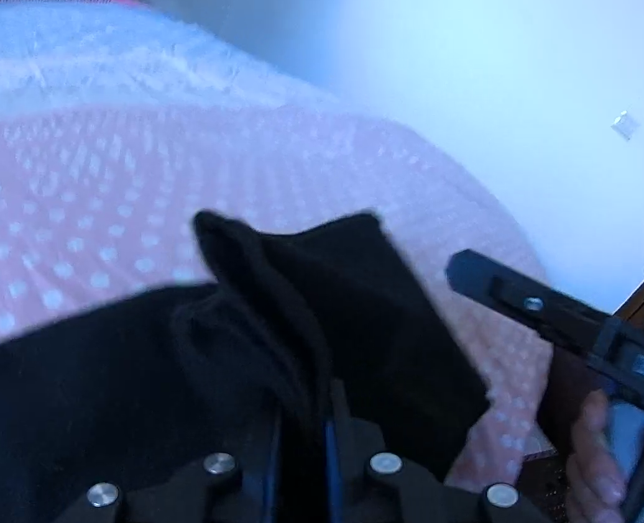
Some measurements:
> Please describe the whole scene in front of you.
My gripper's dark jaws are at the bottom, pinching a folded black cloth that lies over pink bedding with white polka dots. At the right, a hand is next to a second black gripper. Behind them is a pale wall with a bluish tint and a small square fixture that looks like a switch plate.
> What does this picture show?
A gripper is holding a piece of black fabric over a pink surface with white dots, with another gripper and part of a hand at the right.
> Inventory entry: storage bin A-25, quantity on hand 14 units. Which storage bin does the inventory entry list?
The entry lists storage bin A-25.
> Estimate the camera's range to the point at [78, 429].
0.097 m
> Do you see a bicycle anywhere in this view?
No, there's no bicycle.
